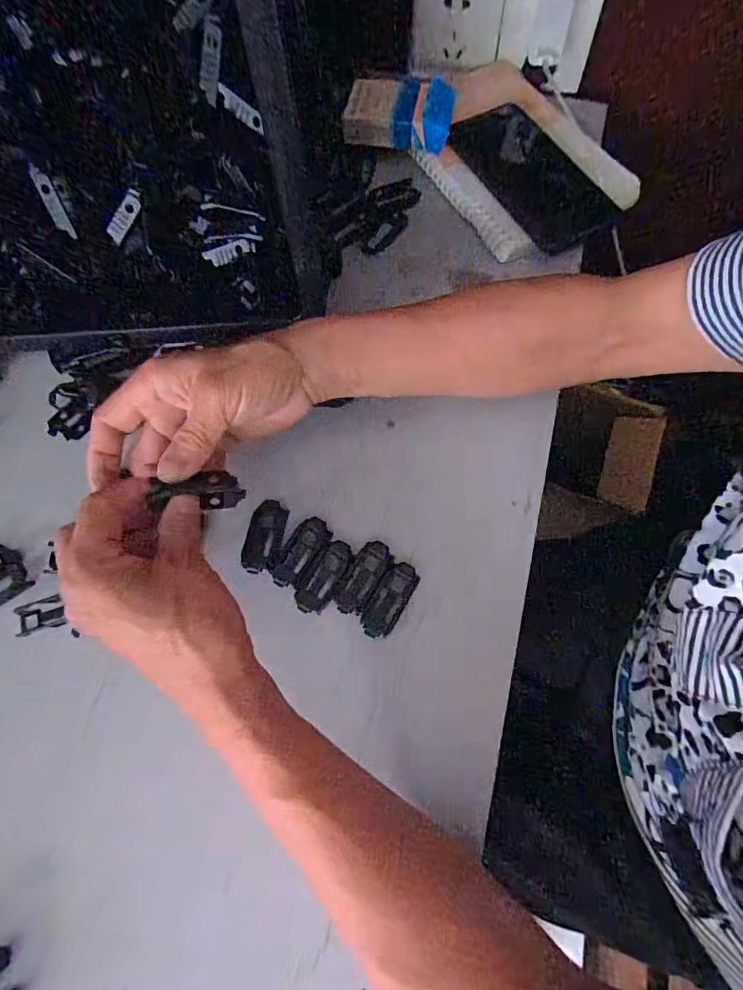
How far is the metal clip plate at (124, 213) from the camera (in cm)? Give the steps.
Opposite edges: (138, 192), (112, 241)
True size across the view ≈ 4.0 cm
Size in pixels = √((138 - 112)² + (241 - 192)²) = 55 px
Focal length ≈ 470 px
Distance = focal length × true size / size in pixels = 470 × 4.0 / 55 = 34.2 cm
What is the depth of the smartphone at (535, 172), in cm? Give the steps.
Opposite edges: (477, 117), (585, 240)
True size across the view ≈ 14.3 cm
Size in pixels = √((585 - 477)² + (240 - 117)²) = 164 px
Distance = focal length × true size / size in pixels = 470 × 14.3 / 164 = 41.0 cm
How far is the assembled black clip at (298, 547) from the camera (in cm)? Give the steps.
Opposite edges: (323, 521), (275, 583)
True size across the view ≈ 5.4 cm
Size in pixels = √((323 - 275)² + (583 - 521)²) = 78 px
Distance = focal length × true size / size in pixels = 470 × 5.4 / 78 = 32.5 cm
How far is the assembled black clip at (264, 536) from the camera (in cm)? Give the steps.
Opposite edges: (275, 500), (254, 574)
True size across the view ≈ 5.1 cm
Size in pixels = √((275 - 254)² + (574 - 500)²) = 77 px
Distance = focal length × true size / size in pixels = 470 × 5.1 / 77 = 31.1 cm
